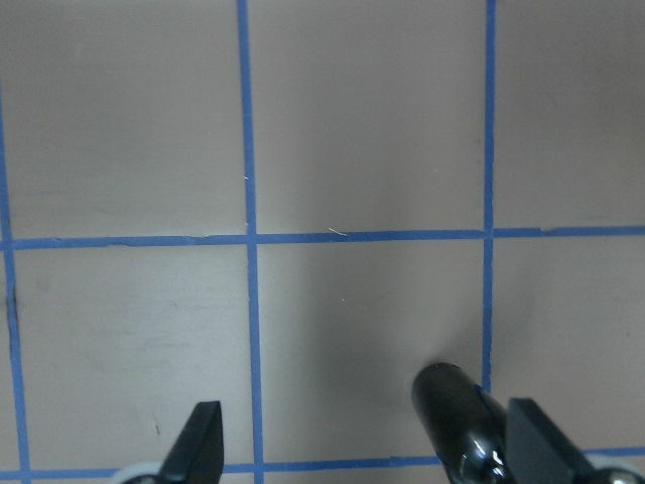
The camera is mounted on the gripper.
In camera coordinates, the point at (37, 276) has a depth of 46 centimeters.
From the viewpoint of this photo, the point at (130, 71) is 45 centimeters away.
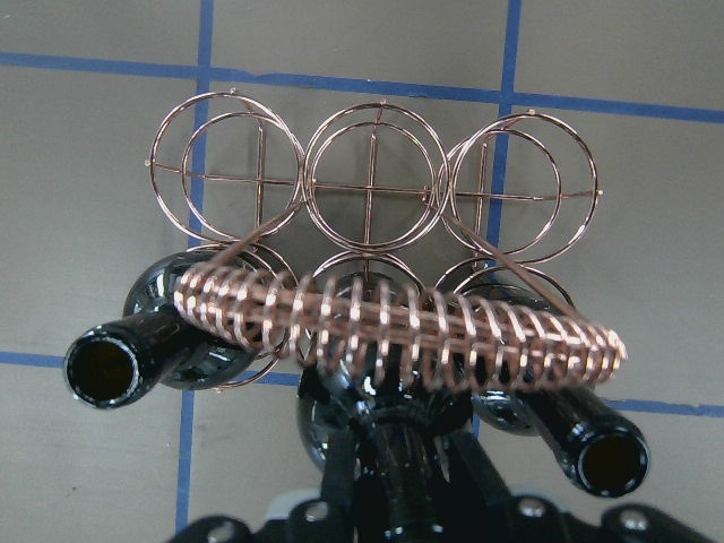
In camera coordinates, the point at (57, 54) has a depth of 40 centimeters.
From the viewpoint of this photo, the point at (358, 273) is 40 centimeters away.
